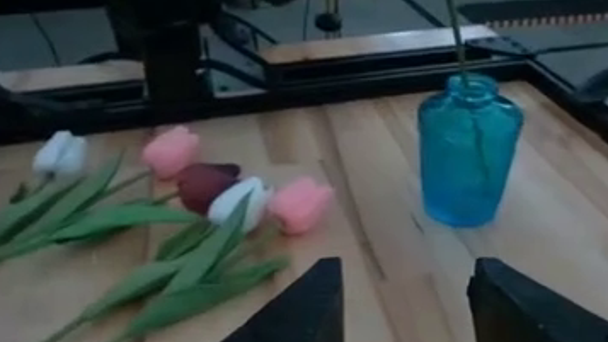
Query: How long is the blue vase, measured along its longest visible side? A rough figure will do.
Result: 10 cm
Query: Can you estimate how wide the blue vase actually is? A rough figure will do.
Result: 6 cm
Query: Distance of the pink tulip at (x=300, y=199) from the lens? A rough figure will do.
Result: 38 cm
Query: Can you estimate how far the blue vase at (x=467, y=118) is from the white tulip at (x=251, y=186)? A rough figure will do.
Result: 15 cm
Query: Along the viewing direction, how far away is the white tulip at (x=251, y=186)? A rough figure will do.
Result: 38 cm
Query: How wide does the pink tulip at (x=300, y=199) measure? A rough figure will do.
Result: 4 cm
